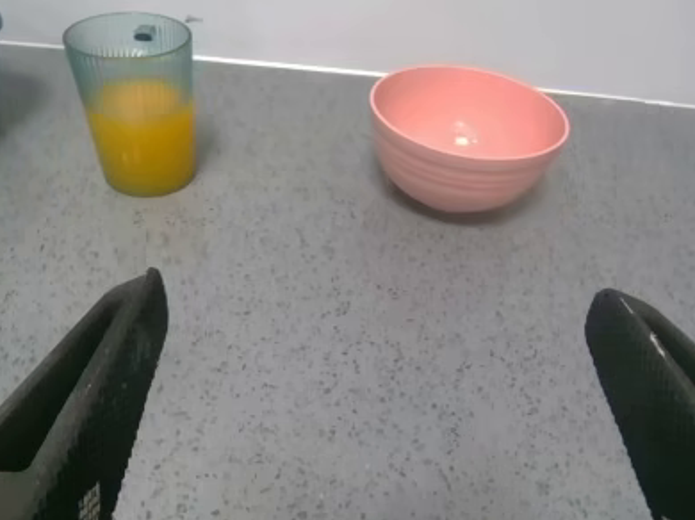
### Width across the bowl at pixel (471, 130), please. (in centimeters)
around 14.6 cm

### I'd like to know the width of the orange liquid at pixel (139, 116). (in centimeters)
around 7.4 cm

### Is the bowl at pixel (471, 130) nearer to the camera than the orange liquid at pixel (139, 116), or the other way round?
the orange liquid

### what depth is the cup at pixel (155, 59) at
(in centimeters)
around 39.4 cm

